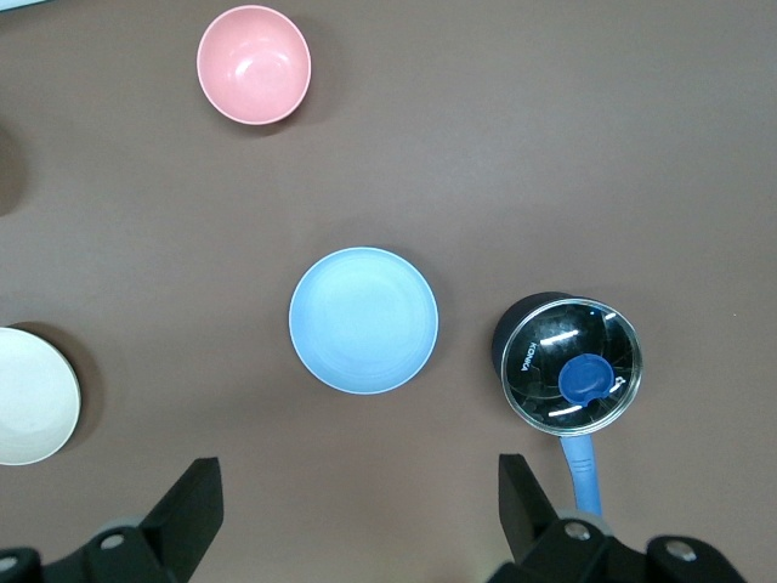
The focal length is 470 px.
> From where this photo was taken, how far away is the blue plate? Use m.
0.647 metres
